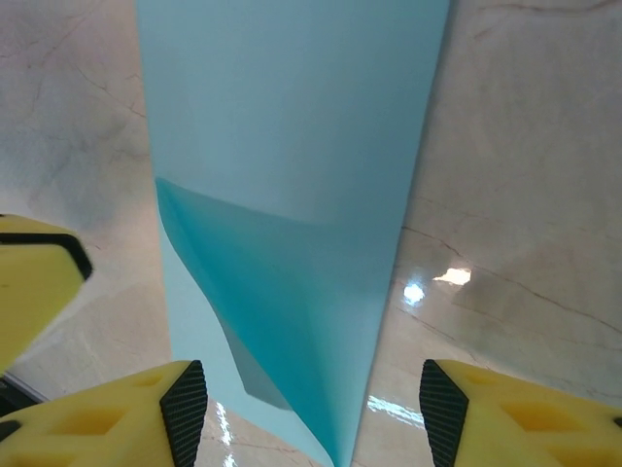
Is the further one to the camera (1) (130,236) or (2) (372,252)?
(1) (130,236)

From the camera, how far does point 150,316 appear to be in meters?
0.178

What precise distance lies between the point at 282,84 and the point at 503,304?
0.261 feet

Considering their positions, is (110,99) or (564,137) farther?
(110,99)

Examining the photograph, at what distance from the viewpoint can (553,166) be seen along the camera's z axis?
77 millimetres

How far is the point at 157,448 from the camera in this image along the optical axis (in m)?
0.068

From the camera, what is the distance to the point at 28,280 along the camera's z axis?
0.321ft

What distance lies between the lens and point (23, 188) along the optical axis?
19.9 cm

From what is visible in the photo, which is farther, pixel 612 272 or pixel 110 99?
pixel 110 99

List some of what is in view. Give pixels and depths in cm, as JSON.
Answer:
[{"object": "paper", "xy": [293, 127], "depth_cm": 10.5}]

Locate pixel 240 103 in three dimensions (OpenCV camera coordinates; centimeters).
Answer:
(-1.9, -3.8, 11.1)

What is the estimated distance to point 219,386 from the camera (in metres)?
0.168

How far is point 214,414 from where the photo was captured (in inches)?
7.03

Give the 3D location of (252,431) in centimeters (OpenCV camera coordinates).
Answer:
(-2.4, 8.6, 16.7)

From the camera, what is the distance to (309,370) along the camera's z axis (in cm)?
13.5

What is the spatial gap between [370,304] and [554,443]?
0.060 m

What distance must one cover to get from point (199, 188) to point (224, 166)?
0.59 inches

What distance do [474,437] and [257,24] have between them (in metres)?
0.105
